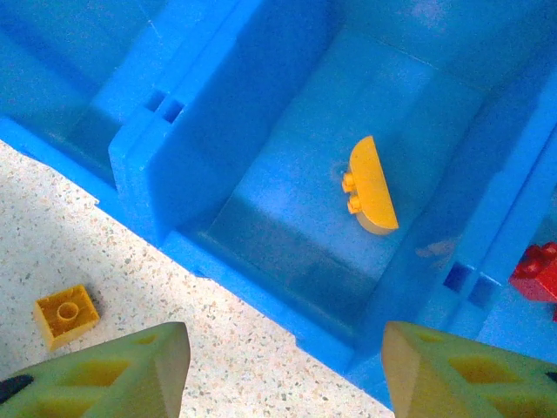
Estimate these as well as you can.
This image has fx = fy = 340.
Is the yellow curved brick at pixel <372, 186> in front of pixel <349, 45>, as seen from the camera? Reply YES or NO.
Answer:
YES
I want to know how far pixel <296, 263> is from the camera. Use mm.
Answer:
247 mm
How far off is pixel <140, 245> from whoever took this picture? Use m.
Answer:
0.266 m
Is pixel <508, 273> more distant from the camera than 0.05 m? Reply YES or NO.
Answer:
YES
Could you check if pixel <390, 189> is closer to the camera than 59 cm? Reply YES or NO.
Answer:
YES
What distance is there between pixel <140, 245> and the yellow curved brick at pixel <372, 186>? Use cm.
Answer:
18.0 cm
